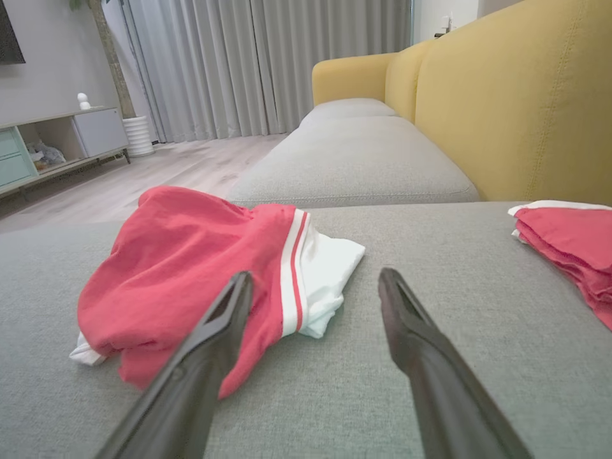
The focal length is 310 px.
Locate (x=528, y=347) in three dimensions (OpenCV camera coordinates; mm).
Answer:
(147, 78, 196)

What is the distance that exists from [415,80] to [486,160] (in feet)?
3.27

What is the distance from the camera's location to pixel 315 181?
668 millimetres

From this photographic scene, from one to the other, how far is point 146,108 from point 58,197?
204.0 centimetres

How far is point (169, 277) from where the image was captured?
0.22 meters

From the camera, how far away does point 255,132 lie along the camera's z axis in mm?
3761

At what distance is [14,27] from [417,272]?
10.841 feet

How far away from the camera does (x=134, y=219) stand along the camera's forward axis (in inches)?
9.49

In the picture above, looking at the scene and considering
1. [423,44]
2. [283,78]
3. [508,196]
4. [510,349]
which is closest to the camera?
[510,349]

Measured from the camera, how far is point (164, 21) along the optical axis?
341.6 centimetres

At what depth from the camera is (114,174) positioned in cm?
259.2

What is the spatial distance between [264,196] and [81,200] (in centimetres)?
192.8

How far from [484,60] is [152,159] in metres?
2.94

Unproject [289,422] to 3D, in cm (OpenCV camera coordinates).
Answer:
(-1.0, 10.9, 17.0)

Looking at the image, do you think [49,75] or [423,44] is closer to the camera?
[423,44]

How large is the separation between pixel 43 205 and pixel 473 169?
2.42 m

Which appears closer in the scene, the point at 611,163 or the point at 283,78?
the point at 611,163

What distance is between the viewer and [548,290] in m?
0.24

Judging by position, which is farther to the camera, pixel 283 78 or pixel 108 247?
pixel 283 78

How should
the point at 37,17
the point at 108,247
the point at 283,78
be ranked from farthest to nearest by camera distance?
1. the point at 283,78
2. the point at 37,17
3. the point at 108,247

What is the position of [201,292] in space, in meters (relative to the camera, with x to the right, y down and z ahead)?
(-0.065, 0.040, 0.194)

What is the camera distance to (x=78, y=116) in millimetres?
2400

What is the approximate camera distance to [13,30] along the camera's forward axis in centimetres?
225.7
